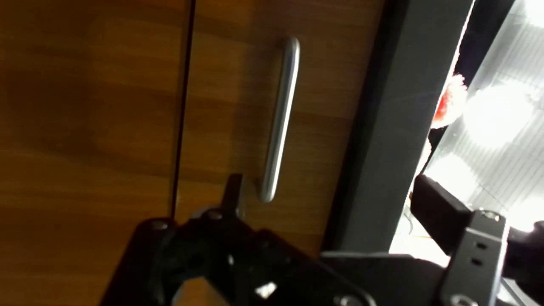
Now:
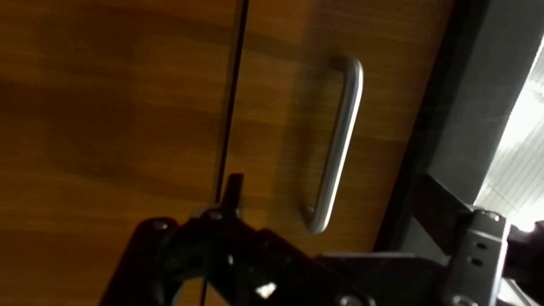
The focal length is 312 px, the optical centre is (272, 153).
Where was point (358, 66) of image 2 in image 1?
[296, 44]
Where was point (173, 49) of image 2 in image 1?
[126, 30]
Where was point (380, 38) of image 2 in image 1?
[320, 21]
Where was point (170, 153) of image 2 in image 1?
[128, 130]
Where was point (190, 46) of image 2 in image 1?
[143, 28]
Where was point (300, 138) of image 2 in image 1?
[251, 116]
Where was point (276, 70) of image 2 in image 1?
[225, 51]
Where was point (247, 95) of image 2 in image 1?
[199, 75]
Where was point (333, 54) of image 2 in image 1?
[278, 36]
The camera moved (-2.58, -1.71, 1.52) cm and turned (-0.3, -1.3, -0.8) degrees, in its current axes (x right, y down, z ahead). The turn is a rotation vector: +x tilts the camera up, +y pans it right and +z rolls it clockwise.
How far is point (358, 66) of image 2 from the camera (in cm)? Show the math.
Same point in image 1: (296, 44)
Lens distortion: small
With the camera's turn undone = (296, 44) rotated by (0.3, 1.3, 0.8) degrees = (305, 42)
Shift in x = 305 - 358 = -53 px
Pixels from centre = 305 - 272 = 33 px
Depth = (focal length × move right - pixels from centre × move ahead) / shift = (312 × (-2.58) - 33 × 1.52) / (-53) = (-804.96 - 50.16) / (-53) = -855.12 / (-53) = 16.1 cm
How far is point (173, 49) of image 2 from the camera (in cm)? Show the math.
Same point in image 1: (126, 30)
Lens distortion: small
With the camera's turn undone = (126, 30) rotated by (0.3, 1.3, 0.8) degrees = (136, 27)
Shift in x = 136 - 173 = -37 px
Pixels from centre = 136 - 272 = -136 px
Depth = (focal length × move right - pixels from centre × move ahead) / shift = (312 × (-2.58) - (-136) × 1.52) / (-37) = (-804.96 - (-206.72)) / (-37) = -598.24 / (-37) = 16.2 cm
